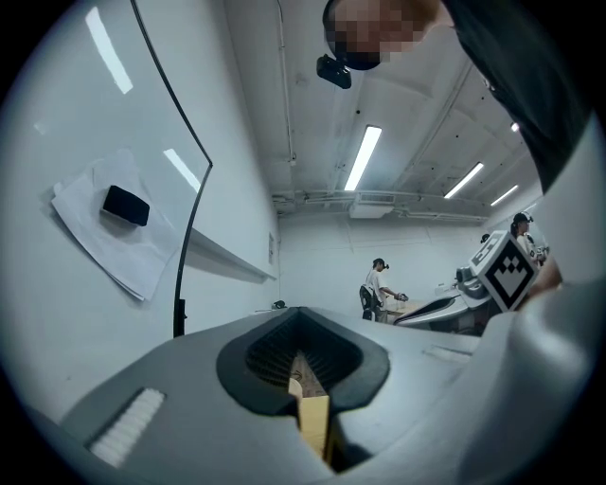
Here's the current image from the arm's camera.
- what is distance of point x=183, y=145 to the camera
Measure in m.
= 0.352
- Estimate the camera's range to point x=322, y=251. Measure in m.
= 3.093
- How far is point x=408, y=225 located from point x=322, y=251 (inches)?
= 99.3
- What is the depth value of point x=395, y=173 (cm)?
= 252.2
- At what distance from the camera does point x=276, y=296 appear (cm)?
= 267.8
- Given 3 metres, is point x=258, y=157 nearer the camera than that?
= Yes
